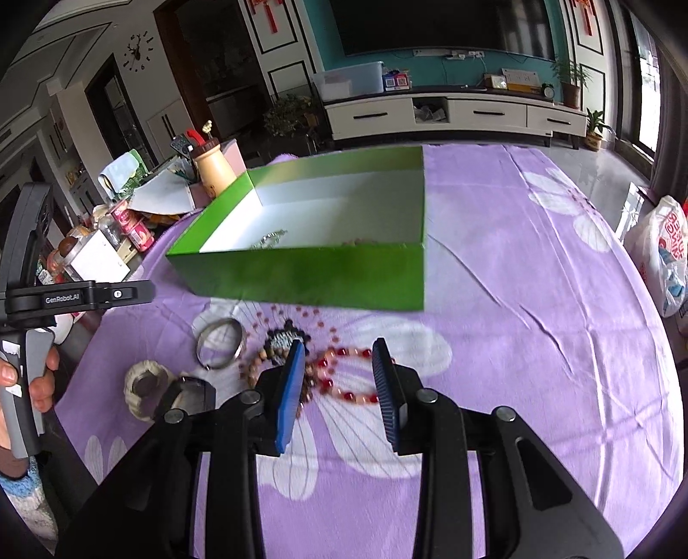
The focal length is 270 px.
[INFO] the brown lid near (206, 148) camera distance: 40.6 centimeters
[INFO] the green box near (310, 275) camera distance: 21.7 centimeters
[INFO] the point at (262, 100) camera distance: 303.0 centimeters
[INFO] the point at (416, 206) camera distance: 32.3 centimeters
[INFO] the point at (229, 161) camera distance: 54.3 centimeters
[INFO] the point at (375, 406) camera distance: 17.3 centimeters
